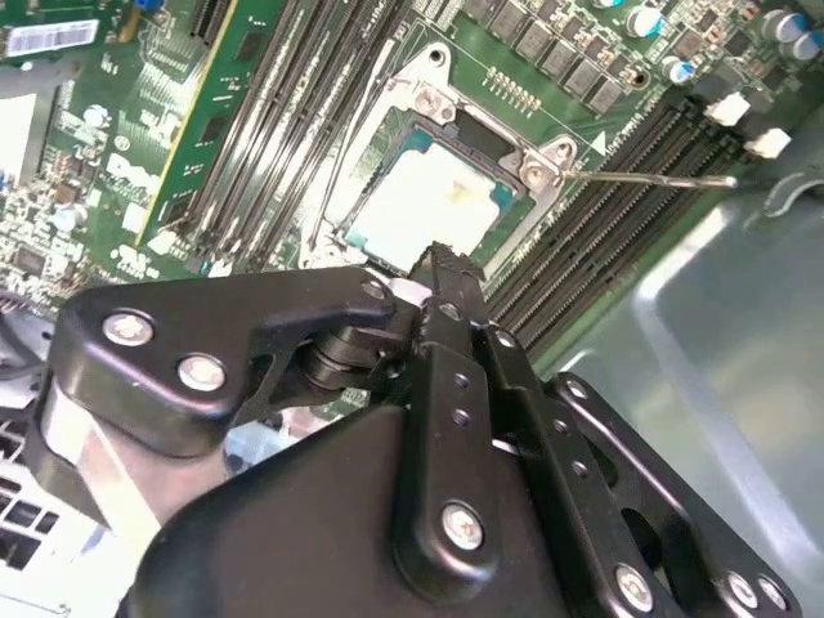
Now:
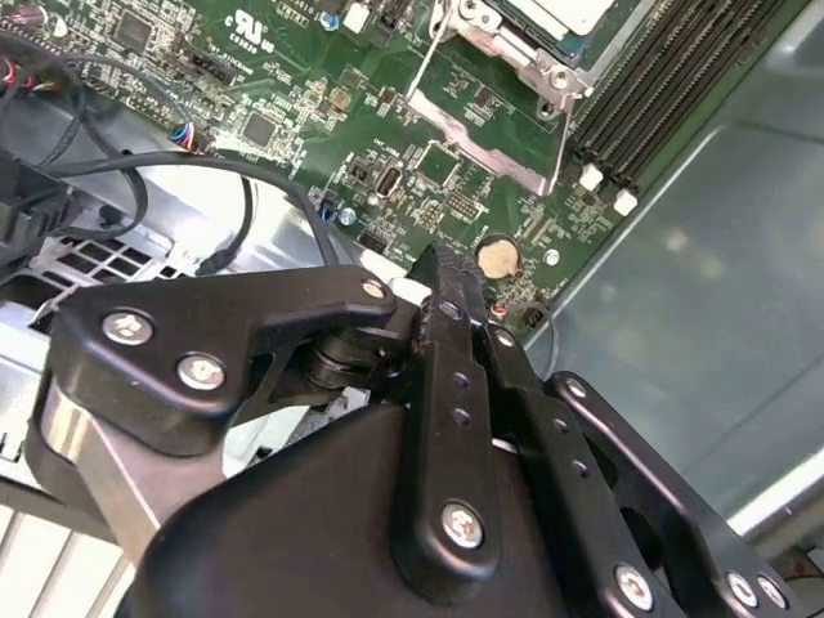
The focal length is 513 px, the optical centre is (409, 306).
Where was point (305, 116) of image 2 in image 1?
hidden
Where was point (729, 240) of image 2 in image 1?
hidden
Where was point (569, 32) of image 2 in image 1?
hidden
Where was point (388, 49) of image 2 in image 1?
hidden
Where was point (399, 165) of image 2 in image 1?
hidden
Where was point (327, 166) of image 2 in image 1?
hidden
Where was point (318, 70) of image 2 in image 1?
hidden
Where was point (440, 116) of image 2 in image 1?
hidden
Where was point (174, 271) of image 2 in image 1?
hidden
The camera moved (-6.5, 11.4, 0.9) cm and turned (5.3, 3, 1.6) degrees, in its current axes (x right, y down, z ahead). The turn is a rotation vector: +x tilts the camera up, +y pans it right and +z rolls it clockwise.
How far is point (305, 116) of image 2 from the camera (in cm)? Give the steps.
Same point in image 1: hidden, so can't triangulate
Depth by eye ≈ 21.8 cm
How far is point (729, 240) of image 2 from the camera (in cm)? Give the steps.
Same point in image 1: hidden, so can't triangulate
Depth by eye ≈ 18.3 cm
